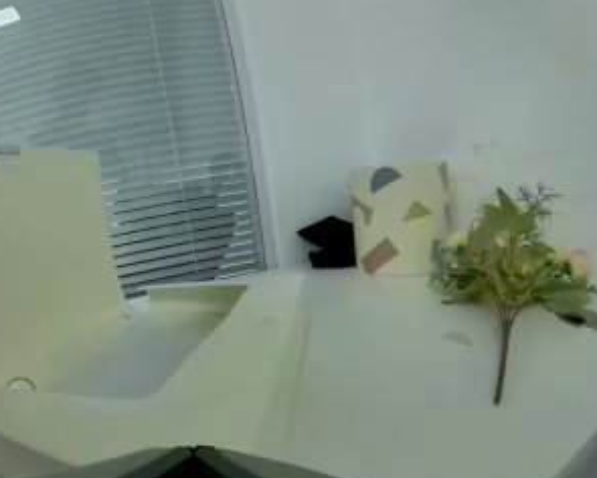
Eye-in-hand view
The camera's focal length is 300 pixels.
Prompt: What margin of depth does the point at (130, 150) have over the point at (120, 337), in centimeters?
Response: 25.0

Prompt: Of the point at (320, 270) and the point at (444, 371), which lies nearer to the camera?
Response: point at (444, 371)

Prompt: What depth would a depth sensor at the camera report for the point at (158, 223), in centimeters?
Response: 61.1

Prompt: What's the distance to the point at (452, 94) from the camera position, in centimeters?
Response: 54.5

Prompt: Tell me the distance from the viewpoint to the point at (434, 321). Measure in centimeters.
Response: 35.8

